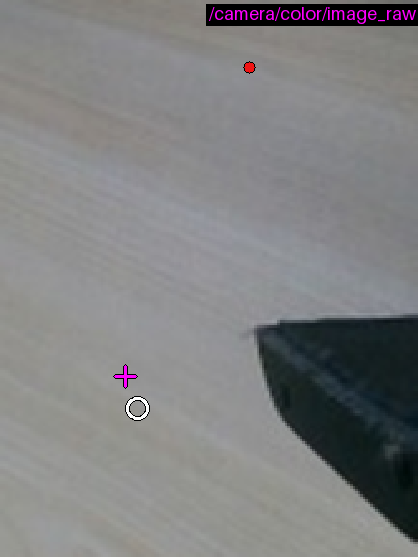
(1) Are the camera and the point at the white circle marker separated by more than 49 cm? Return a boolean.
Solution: false
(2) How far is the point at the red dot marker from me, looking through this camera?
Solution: about 17.1 cm
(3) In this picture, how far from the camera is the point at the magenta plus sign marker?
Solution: about 20.5 cm
